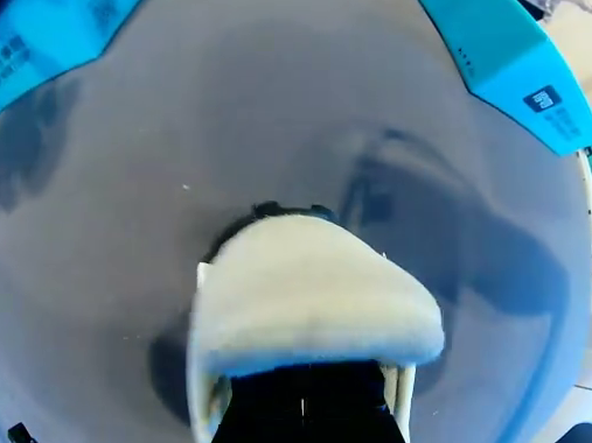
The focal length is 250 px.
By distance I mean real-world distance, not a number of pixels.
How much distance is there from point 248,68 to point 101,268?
0.177m

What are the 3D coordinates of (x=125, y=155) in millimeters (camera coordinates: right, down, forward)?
(-118, -48, 136)

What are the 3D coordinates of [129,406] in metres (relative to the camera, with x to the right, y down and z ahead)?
(-0.124, 0.127, 0.107)

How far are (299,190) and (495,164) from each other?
0.229 m

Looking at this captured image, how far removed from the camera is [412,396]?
0.475 feet

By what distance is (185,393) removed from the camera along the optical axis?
0.119m

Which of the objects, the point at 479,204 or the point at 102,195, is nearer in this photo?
the point at 102,195

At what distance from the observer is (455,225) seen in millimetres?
175

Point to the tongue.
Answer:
(317,314)

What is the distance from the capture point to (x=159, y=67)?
5.90 inches

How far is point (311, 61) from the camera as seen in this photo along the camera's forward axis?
0.571 feet

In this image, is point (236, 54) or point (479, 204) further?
point (479, 204)

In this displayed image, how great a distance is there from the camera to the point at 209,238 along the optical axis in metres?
0.139

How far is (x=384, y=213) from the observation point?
0.534ft

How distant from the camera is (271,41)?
171 mm

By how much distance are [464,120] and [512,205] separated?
11.2 cm

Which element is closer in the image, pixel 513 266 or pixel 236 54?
pixel 236 54

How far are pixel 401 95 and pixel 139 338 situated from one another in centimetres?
27.8
